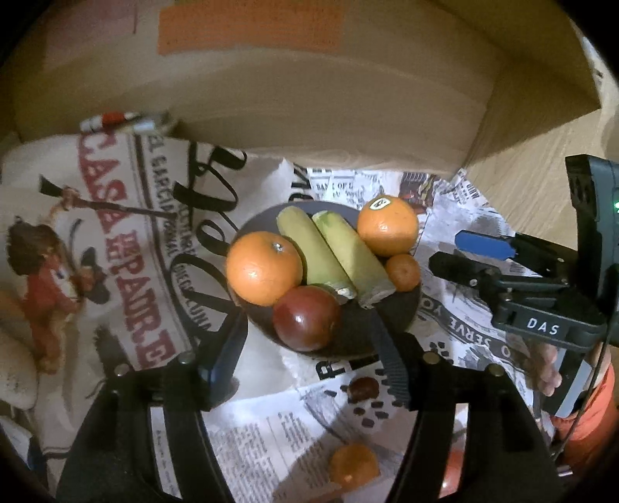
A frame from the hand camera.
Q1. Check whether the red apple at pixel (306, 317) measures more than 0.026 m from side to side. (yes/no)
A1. Yes.

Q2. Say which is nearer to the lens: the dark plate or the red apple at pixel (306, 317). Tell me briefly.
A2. I'd say the red apple.

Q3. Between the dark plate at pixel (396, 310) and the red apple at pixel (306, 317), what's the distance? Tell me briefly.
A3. approx 0.104 m

